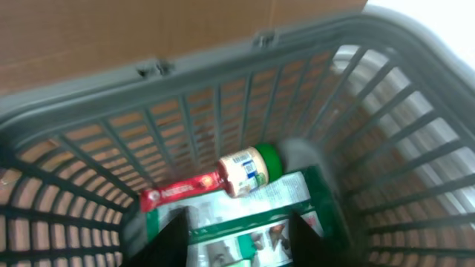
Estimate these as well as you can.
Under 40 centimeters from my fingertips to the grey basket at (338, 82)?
Yes
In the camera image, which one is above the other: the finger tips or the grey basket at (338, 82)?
The grey basket at (338, 82)
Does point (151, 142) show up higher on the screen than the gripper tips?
Yes
